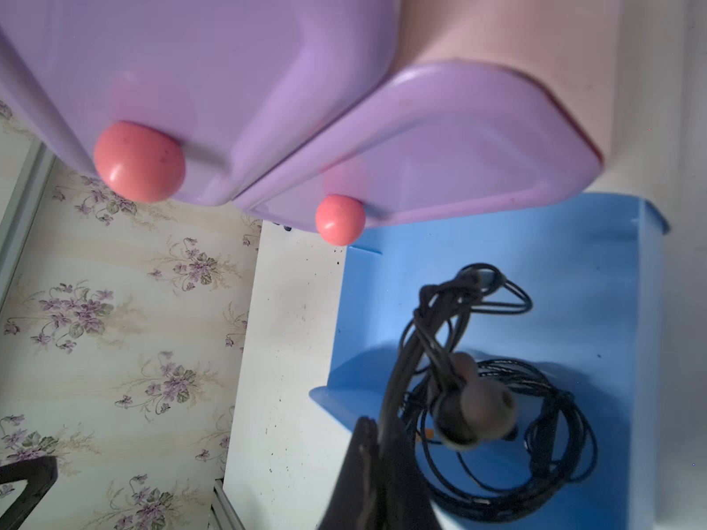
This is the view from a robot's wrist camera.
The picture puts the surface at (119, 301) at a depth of 0.617m.
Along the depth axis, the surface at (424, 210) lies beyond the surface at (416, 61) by 0.075m.
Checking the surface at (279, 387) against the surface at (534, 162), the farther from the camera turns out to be the surface at (279, 387).
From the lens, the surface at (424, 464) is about 0.146m away.
